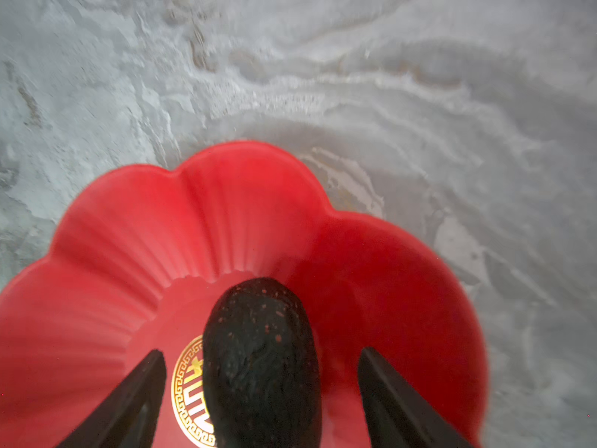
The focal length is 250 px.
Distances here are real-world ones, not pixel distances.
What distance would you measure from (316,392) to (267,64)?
0.683 ft

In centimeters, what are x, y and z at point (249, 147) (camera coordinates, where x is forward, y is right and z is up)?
(12.4, -2.6, 3.6)

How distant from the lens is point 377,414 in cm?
9.0

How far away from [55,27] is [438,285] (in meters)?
0.420

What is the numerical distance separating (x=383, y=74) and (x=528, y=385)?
0.183 meters

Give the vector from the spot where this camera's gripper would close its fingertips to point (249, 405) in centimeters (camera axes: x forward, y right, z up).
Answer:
(0.1, -0.3, -1.6)

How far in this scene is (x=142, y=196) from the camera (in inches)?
5.32

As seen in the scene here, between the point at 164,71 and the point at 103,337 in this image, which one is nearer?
the point at 103,337

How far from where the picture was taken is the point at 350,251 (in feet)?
0.400

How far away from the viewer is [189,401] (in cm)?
14.6

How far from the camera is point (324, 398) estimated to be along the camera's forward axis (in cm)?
14.1

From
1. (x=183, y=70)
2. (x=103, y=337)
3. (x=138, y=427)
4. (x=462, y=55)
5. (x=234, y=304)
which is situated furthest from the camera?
(x=183, y=70)

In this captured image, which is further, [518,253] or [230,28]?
[230,28]

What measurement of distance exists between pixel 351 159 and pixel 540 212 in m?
0.102

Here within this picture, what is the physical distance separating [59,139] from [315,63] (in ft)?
0.790

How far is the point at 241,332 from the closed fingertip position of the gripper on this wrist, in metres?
0.013

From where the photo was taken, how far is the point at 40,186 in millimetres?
193

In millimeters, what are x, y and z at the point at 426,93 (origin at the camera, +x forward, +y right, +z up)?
(179, 81, 81)

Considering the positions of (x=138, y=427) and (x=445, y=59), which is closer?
(x=138, y=427)

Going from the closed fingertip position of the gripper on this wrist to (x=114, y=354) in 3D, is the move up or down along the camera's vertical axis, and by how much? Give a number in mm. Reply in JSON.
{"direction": "down", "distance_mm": 33}

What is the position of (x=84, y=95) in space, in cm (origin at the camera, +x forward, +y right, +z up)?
(21.1, -20.8, 11.8)

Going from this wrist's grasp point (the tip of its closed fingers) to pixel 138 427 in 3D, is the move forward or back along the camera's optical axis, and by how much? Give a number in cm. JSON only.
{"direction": "back", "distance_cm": 2.4}

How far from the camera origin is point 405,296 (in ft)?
0.383

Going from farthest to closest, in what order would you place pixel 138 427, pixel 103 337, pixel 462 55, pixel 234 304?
pixel 462 55 → pixel 103 337 → pixel 234 304 → pixel 138 427

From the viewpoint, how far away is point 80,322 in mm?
141

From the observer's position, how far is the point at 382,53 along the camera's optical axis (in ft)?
0.618

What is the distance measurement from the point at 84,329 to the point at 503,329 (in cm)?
24.0
